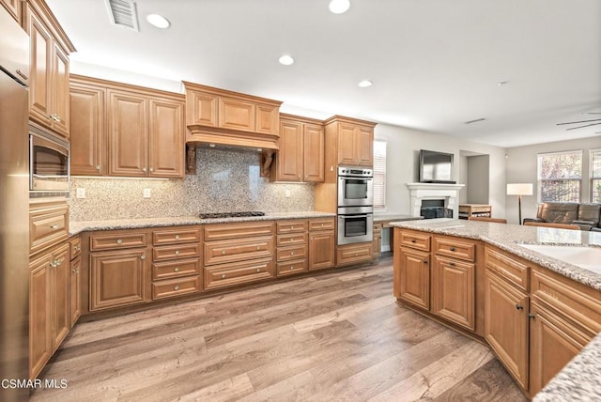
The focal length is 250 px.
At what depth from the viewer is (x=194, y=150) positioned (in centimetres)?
325

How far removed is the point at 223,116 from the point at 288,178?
1.28 m

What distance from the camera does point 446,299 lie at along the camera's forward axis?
231cm

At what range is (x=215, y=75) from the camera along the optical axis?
3166 millimetres

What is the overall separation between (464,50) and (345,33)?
4.27 ft

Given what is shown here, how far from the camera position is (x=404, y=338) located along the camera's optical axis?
86.0 inches

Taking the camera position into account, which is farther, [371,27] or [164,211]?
[164,211]

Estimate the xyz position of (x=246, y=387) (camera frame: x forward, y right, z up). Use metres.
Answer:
(1.64, -0.35, -1.22)

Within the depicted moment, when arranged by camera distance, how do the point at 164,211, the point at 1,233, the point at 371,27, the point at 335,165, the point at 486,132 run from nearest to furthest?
the point at 1,233 → the point at 371,27 → the point at 164,211 → the point at 335,165 → the point at 486,132

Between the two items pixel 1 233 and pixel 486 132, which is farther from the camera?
pixel 486 132

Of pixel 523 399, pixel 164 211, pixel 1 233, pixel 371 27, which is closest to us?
pixel 1 233

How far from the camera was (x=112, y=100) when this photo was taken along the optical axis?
270 centimetres

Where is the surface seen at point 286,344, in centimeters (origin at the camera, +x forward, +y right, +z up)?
(210, -11, -120)

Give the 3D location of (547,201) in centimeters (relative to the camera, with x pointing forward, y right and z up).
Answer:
(702, 692, -1)

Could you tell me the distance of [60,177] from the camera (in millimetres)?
1962

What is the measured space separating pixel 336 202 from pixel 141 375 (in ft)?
10.0

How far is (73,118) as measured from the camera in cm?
255

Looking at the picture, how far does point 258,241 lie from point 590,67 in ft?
14.5

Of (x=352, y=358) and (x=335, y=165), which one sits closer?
(x=352, y=358)

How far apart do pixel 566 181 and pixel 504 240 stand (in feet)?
24.4

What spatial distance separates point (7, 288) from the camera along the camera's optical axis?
43.0 inches

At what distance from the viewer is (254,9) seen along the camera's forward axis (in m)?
2.02

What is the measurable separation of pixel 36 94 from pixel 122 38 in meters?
1.16
